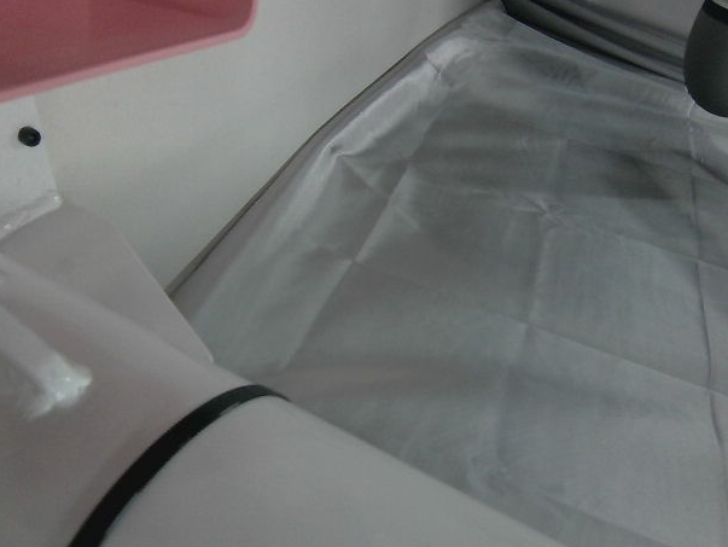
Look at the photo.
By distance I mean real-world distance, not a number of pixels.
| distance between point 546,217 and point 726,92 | 10.5 inches |
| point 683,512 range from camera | 17.0 inches |
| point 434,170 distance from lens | 27.4 inches |
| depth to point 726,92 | 26.4 inches |
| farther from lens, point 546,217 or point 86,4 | Point 546,217 |
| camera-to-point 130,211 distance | 16.3 inches |
